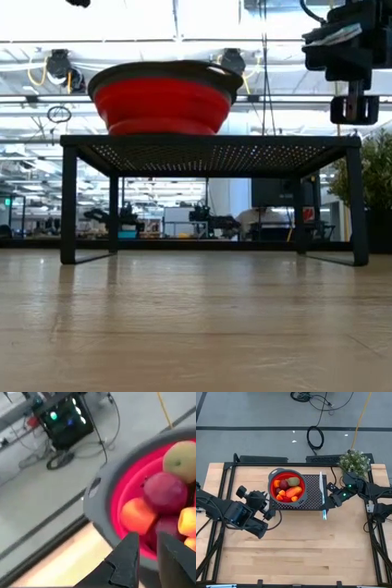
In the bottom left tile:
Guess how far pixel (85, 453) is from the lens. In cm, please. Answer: approximately 236 centimeters
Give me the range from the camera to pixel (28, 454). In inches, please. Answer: approximately 112 inches
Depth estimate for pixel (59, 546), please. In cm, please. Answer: approximately 54 centimeters
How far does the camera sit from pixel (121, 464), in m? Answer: approximately 0.28 meters
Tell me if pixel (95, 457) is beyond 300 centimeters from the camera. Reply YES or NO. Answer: NO
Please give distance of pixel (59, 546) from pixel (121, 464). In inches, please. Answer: approximately 13 inches
